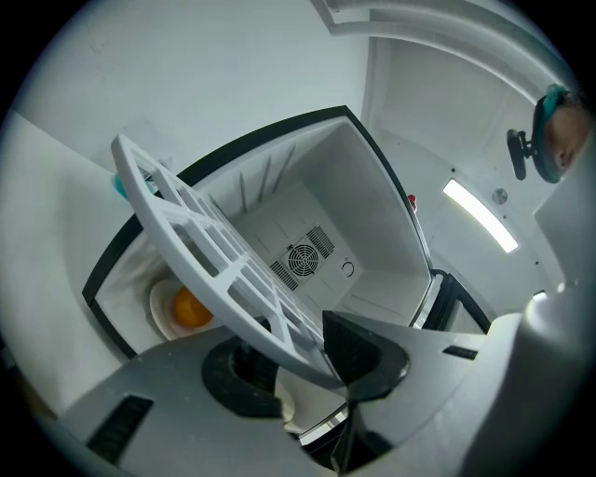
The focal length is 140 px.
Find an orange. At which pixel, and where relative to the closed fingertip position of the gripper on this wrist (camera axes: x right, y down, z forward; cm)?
[189, 306], offset (-15.9, 3.8, 4.3)

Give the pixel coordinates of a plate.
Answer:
(157, 317)

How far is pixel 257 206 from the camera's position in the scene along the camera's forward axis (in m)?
0.310

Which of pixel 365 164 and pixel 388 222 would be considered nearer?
pixel 365 164

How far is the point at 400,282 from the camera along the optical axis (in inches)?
11.34

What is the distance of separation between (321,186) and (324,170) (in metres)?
0.050

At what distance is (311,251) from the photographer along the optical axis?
0.361m

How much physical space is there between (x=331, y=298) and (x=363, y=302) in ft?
0.296

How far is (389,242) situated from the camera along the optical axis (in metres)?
0.280

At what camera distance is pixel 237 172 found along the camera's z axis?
0.428 ft

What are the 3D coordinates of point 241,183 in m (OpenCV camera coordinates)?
(-0.072, -0.069, 0.160)

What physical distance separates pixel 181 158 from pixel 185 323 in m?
0.590

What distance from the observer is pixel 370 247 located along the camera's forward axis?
0.343 metres

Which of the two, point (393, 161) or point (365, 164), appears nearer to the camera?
point (365, 164)

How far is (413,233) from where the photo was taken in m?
0.218

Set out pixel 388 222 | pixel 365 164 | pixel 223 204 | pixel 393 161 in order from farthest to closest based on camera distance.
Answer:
pixel 393 161 > pixel 388 222 > pixel 365 164 > pixel 223 204

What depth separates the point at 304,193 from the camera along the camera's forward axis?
0.365m

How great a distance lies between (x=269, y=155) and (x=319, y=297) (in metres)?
0.350

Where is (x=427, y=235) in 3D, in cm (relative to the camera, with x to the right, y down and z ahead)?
(225.0, -8.3, 197.6)
